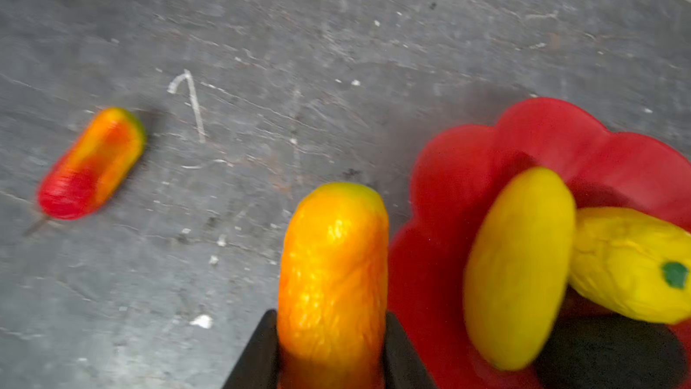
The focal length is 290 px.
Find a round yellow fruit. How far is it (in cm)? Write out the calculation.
Pixel: (639, 263)
Opposite edges: (635, 318), (648, 215)
Size in the image = √((648 − 635)² + (318 − 215)²) = 104 px
True size ≈ 5.9 cm
Distance = focal length × true size ÷ size in the image = 290 × 5.9 ÷ 104 = 16.5 cm
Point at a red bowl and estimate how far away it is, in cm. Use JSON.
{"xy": [616, 168], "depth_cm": 22.1}
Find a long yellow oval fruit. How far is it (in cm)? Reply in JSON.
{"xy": [520, 254], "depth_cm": 18.1}
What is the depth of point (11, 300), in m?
0.202
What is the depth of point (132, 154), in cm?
21.8
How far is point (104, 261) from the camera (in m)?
0.212
